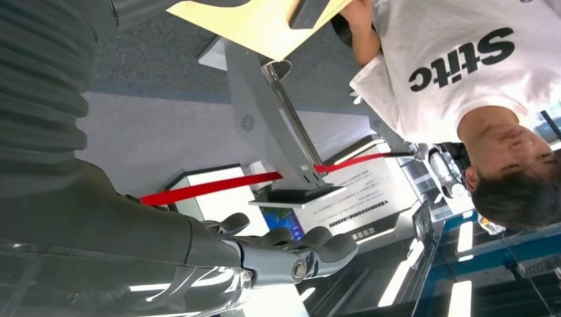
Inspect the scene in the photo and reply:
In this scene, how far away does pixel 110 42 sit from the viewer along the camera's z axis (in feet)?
4.408

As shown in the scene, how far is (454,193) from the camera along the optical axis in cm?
173.8
